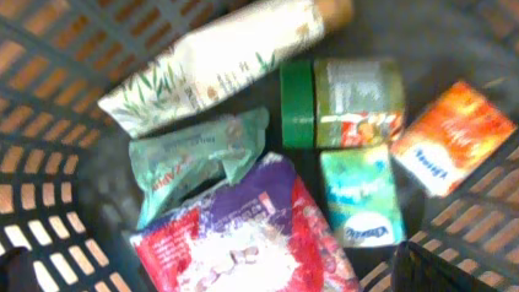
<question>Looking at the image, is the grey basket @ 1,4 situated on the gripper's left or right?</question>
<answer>left</answer>
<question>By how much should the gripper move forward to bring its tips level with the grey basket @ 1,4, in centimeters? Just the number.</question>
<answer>12.0</answer>
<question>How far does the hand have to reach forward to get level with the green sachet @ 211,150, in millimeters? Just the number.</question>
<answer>191</answer>
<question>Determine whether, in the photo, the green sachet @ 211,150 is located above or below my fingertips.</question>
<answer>above</answer>
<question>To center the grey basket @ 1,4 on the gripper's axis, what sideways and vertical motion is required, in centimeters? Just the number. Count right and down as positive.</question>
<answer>(-10.0, -4.2)</answer>
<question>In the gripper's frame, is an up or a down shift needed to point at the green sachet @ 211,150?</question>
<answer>down</answer>
